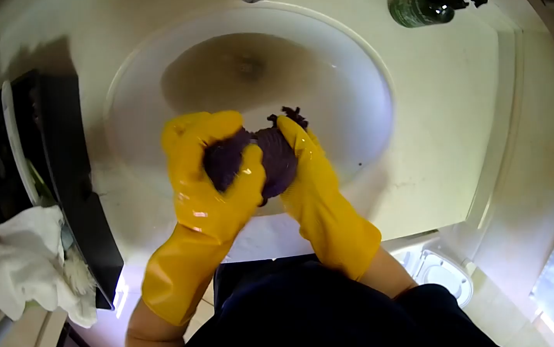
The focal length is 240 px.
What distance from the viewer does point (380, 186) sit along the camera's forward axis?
0.427 metres

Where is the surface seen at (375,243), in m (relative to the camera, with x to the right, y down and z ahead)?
(0.125, 0.087, 0.274)

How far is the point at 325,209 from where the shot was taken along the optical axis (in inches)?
10.66

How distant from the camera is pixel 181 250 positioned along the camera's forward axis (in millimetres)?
215

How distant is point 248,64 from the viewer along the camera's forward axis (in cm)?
42.8

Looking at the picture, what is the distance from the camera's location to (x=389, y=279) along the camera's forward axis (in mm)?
272

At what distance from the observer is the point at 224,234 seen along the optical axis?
0.207 metres

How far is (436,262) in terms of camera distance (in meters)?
1.014

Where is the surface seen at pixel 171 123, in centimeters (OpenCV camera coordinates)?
(-9.4, -4.5, 19.4)

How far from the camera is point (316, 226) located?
28.3 centimetres

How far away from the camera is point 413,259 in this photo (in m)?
1.124

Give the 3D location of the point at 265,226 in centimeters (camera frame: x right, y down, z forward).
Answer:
(-2.1, 9.4, 41.7)

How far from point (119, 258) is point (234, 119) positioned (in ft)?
1.254
